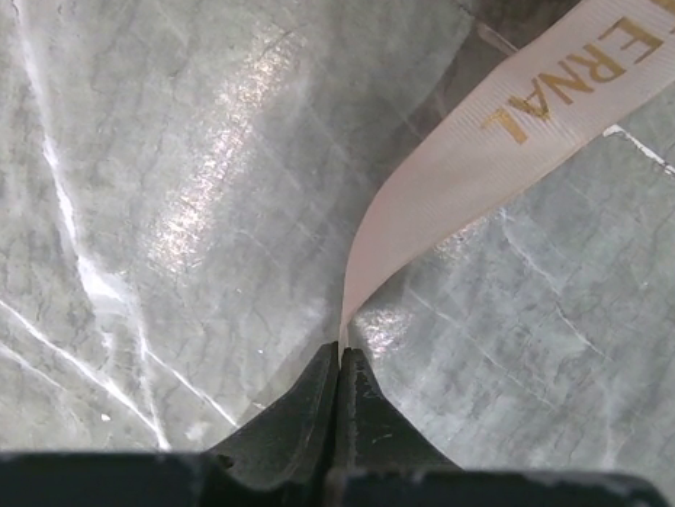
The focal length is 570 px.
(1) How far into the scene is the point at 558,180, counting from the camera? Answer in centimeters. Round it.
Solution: Estimated at 15 cm.
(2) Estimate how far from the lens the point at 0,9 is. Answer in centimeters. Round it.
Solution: Roughly 14 cm.
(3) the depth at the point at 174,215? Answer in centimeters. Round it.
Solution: Approximately 16 cm.
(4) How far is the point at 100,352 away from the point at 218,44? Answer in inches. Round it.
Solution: About 4 in, straight-line.
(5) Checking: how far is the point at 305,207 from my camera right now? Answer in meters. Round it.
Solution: That's 0.15 m.
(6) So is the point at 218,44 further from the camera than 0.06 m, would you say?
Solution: yes
